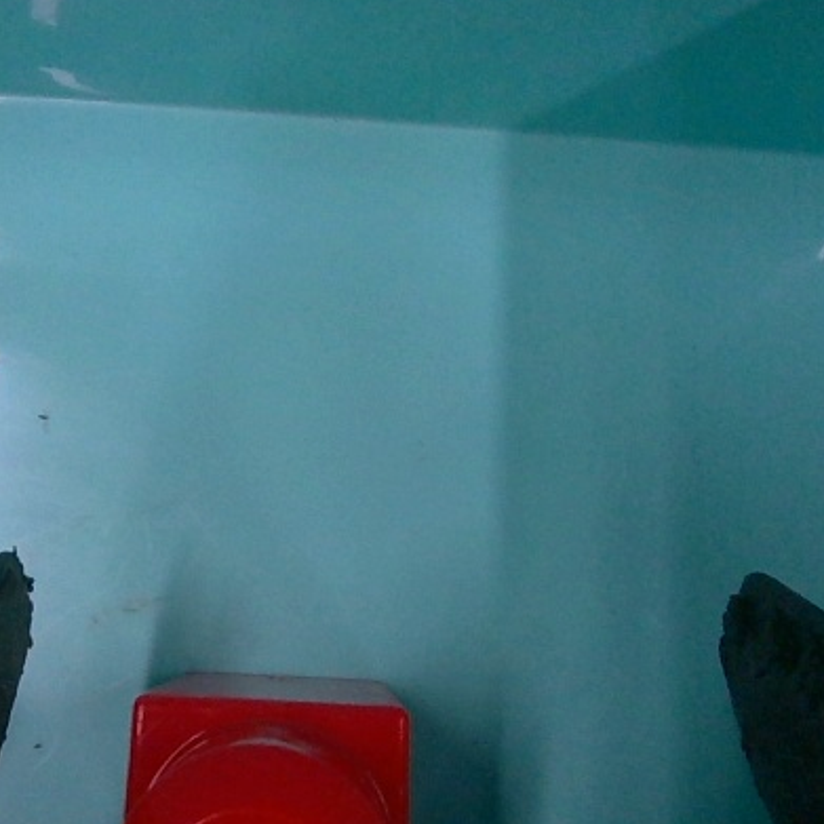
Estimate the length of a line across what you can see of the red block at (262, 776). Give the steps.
True span ≈ 3.1 cm
Opposite edges: (127, 776), (409, 776)
Span in pixels = 409 - 127 = 282 px
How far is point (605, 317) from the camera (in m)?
0.142
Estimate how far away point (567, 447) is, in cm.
13.7
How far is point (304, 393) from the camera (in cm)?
14.0
